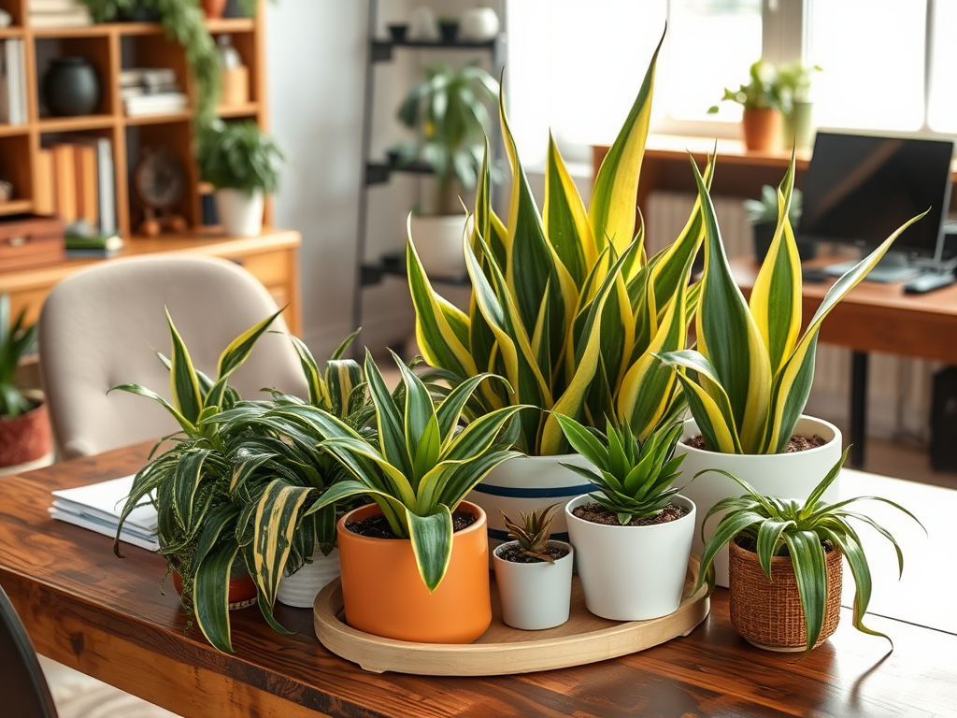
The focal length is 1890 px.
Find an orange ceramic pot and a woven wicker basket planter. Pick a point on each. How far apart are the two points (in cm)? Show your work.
Orange ceramic pot: at (405, 590), depth ≈ 184.2 cm
Woven wicker basket planter: at (778, 601), depth ≈ 185.7 cm
Gap across the image ≈ 36.6 cm
Depth gap = 185.7 - 184.2 = 1.5 cm
Straight-line distance = √(gap across the image² + depth gap²) = √(36.6² + 1.5²) = 36.6 cm
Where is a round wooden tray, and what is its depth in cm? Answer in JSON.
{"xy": [508, 639], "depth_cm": 187.4}
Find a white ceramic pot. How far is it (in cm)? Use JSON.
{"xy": [755, 474], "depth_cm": 195.7}
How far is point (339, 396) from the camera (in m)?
2.11
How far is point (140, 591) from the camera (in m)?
2.05
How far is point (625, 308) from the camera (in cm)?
199.6
